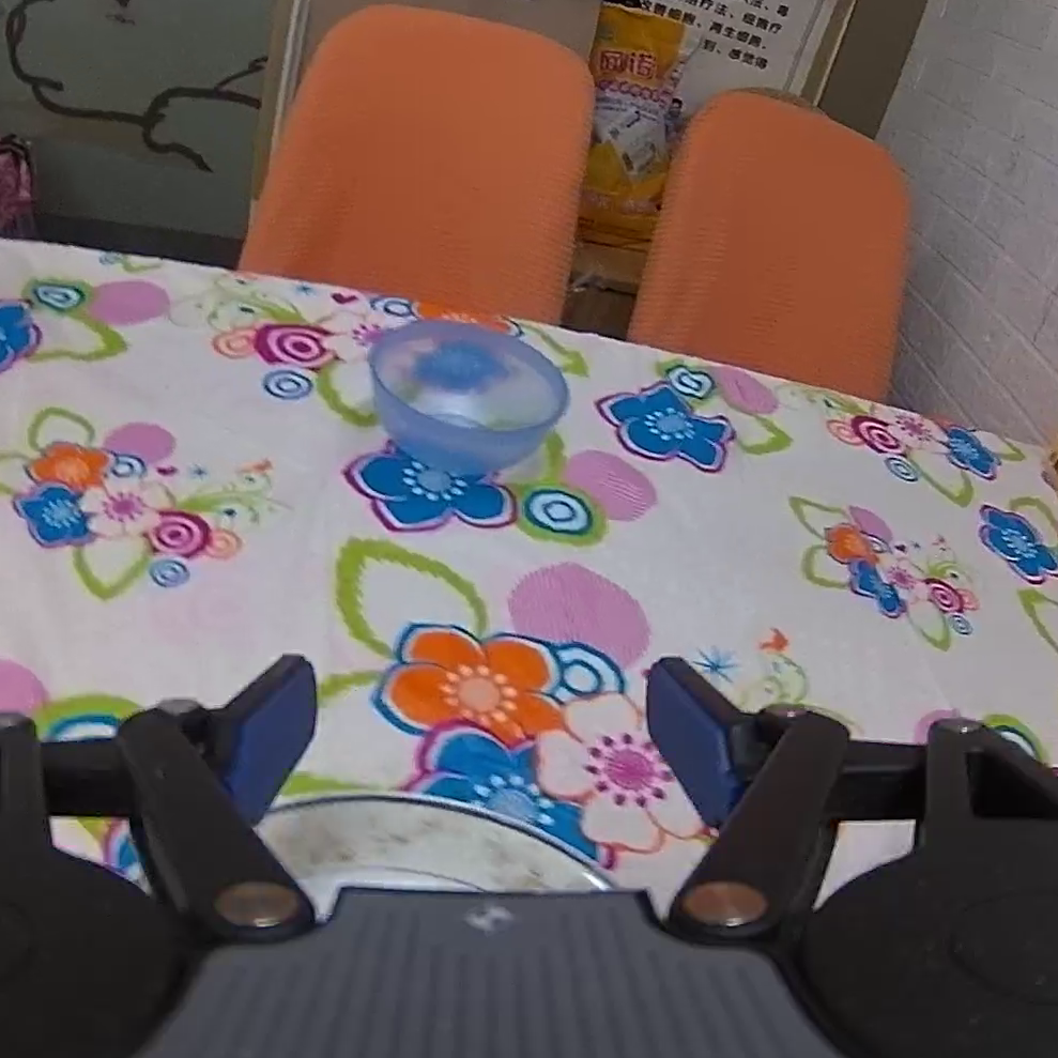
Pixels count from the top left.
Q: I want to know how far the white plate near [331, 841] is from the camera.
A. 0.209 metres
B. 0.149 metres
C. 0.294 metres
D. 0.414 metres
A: A. 0.209 metres
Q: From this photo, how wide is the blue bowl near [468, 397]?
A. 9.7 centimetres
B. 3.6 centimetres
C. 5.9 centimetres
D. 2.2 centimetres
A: A. 9.7 centimetres
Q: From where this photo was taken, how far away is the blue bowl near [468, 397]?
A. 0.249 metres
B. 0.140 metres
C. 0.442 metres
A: C. 0.442 metres
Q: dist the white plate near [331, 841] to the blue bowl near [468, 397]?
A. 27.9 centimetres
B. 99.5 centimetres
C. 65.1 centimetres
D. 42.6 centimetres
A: A. 27.9 centimetres
